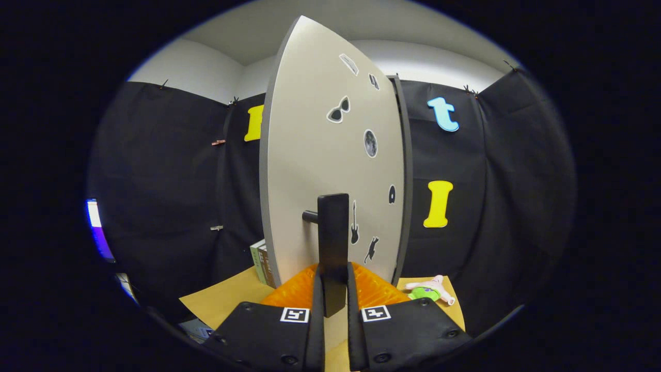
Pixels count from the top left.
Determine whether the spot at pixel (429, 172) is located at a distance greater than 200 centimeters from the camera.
No.
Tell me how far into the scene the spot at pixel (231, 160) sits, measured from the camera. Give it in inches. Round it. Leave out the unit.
37
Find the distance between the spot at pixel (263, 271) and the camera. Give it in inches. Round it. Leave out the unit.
24
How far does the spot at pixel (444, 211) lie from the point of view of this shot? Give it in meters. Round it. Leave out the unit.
0.79
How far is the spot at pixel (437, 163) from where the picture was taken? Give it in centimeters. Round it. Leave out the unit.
78
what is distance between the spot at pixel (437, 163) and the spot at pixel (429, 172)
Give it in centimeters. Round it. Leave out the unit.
8
